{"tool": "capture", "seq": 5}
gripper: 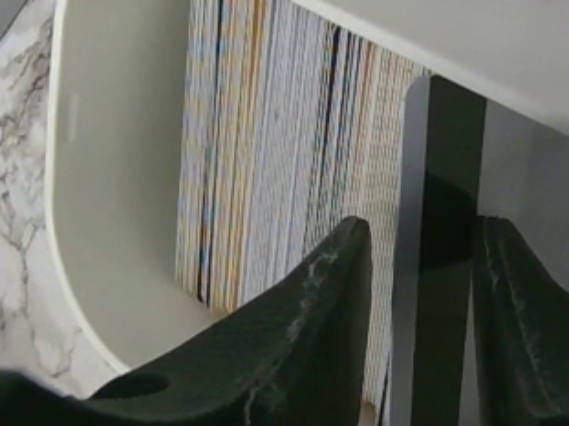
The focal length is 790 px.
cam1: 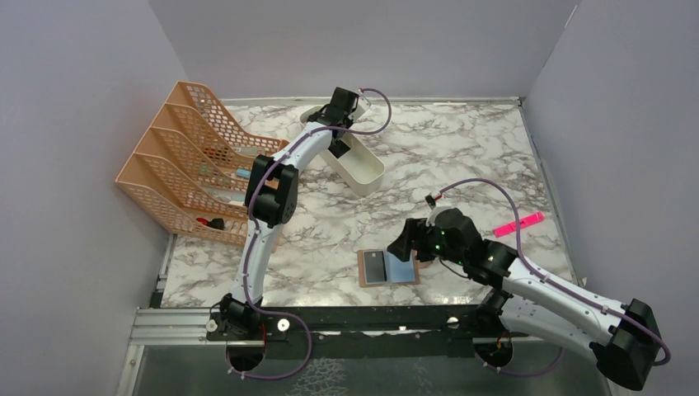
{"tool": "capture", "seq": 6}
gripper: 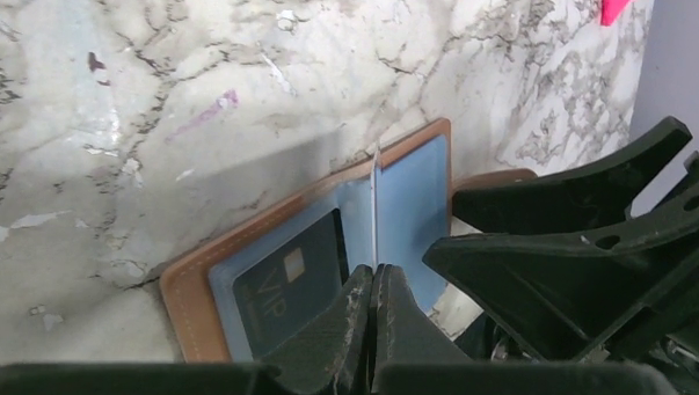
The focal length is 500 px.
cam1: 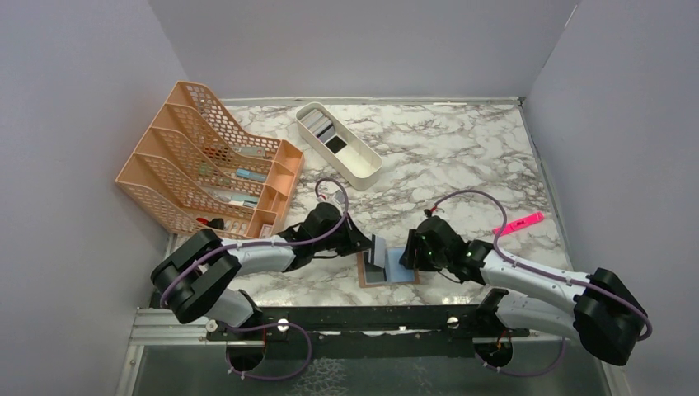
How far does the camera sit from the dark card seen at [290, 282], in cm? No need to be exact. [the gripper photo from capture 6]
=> Approximately 19 cm.
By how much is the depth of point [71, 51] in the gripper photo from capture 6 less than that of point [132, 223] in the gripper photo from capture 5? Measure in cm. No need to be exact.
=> 8 cm.
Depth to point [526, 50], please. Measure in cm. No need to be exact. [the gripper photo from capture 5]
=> Approximately 13 cm.
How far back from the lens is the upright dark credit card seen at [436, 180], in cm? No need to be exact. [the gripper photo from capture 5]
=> Approximately 13 cm.
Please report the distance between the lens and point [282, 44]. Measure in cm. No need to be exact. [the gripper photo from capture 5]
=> Approximately 17 cm.
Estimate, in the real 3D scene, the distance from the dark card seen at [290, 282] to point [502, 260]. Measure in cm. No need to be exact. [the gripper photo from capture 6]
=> Approximately 9 cm.
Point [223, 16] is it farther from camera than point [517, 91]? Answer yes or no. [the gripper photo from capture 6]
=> No.
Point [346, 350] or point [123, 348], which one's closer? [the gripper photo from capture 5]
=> Point [346, 350].
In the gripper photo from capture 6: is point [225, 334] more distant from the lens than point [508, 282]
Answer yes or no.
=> No.
